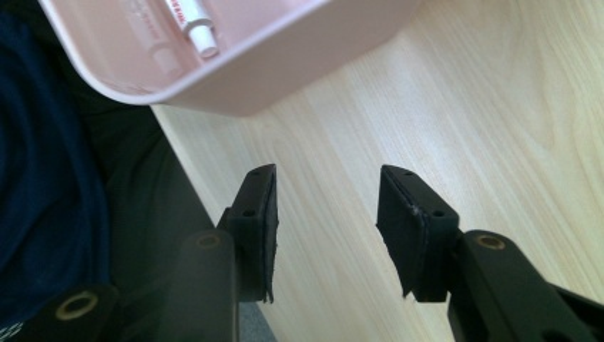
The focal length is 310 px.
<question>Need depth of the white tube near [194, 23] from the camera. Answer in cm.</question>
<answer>20.6 centimetres.</answer>
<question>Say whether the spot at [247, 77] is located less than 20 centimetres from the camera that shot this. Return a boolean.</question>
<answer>True</answer>
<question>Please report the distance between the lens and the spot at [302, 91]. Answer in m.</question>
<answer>0.227 metres.</answer>
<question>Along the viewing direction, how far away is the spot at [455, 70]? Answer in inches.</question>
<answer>8.5 inches.</answer>
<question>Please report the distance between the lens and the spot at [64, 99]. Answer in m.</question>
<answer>0.290 metres.</answer>
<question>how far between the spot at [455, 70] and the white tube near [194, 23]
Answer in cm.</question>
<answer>18.2 centimetres.</answer>
